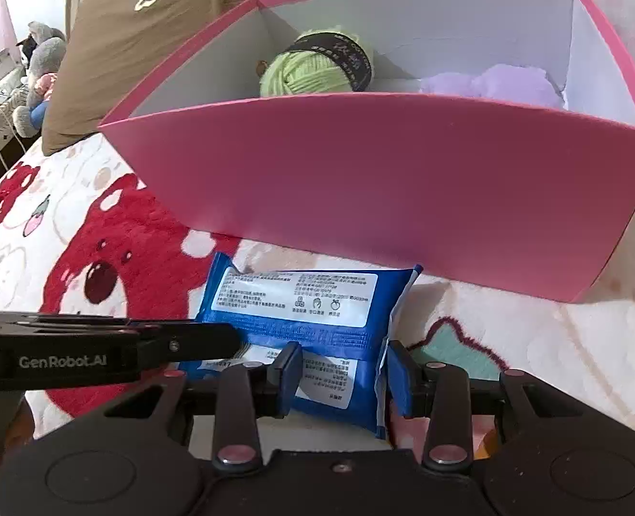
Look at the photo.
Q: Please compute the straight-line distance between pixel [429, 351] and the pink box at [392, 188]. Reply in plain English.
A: The actual distance between pixel [429, 351] and the pink box at [392, 188] is close to 0.077 metres.
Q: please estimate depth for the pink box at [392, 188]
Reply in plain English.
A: In camera coordinates, the pink box at [392, 188] has a depth of 0.135 metres.
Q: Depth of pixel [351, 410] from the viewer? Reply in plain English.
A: The photo places pixel [351, 410] at a depth of 0.129 metres.
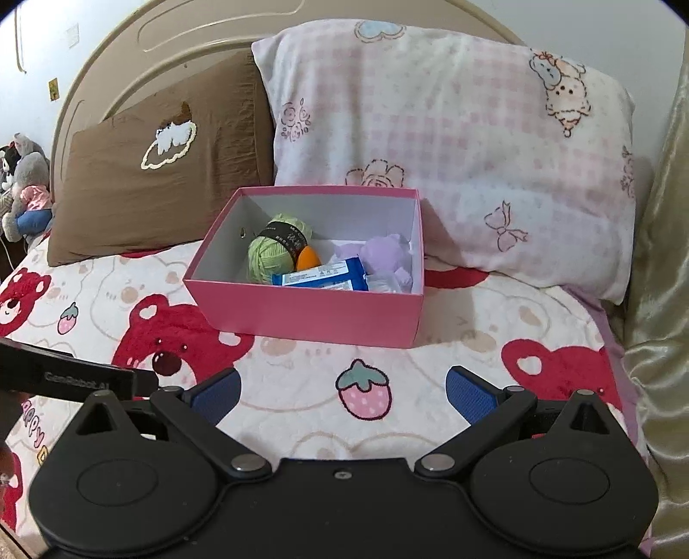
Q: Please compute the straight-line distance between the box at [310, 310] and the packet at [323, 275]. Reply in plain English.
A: The actual distance between the box at [310, 310] and the packet at [323, 275] is close to 0.073 metres.
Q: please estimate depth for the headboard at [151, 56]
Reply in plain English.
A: In camera coordinates, the headboard at [151, 56] has a depth of 0.462 metres.
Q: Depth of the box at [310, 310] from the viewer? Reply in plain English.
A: The photo places the box at [310, 310] at a depth of 0.360 metres.
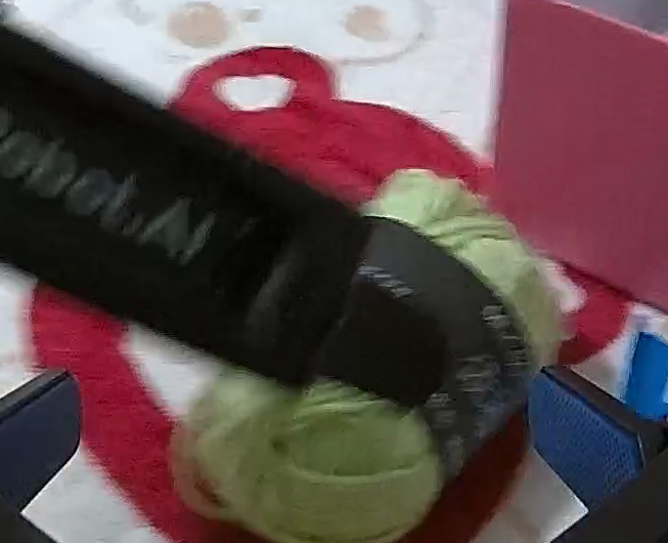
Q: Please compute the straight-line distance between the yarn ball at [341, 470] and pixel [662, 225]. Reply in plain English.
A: The actual distance between the yarn ball at [341, 470] and pixel [662, 225] is close to 0.136 metres.
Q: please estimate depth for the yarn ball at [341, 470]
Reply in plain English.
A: In camera coordinates, the yarn ball at [341, 470] has a depth of 0.180 metres.
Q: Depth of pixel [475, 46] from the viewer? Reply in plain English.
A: The photo places pixel [475, 46] at a depth of 0.369 metres.
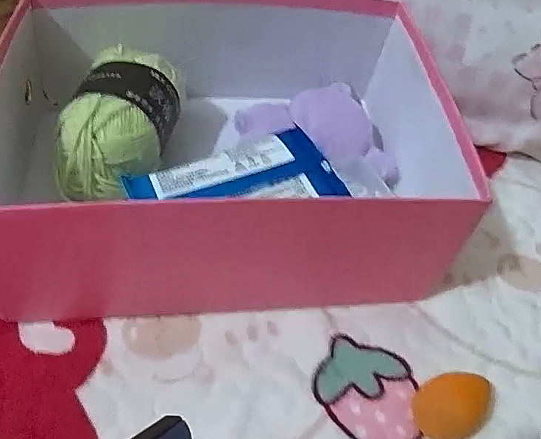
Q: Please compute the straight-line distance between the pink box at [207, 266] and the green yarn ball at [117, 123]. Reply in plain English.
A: The actual distance between the pink box at [207, 266] and the green yarn ball at [117, 123] is close to 0.112 metres.
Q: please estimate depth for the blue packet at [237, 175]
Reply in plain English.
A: In camera coordinates, the blue packet at [237, 175] has a depth of 0.334 metres.
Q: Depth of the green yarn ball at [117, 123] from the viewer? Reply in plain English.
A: The photo places the green yarn ball at [117, 123] at a depth of 0.330 metres.
